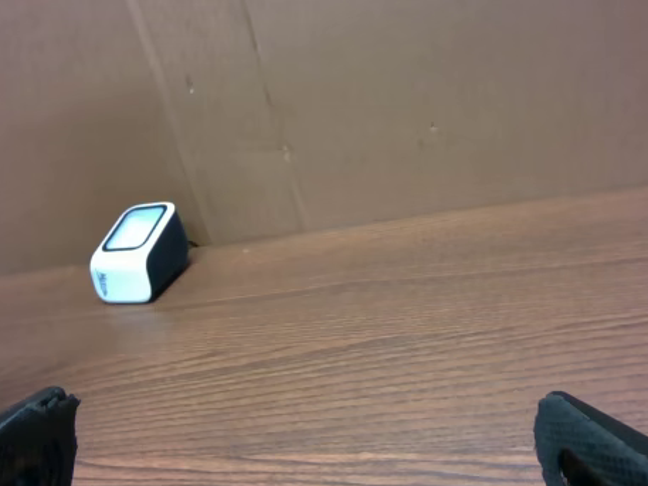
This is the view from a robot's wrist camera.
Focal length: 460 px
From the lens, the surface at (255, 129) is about 604 millimeters away.
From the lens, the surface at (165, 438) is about 353 millimeters away.
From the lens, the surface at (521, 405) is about 310 millimeters away.
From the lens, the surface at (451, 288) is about 451 millimeters away.
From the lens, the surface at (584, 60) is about 506 millimeters away.
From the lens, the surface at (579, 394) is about 308 millimeters away.
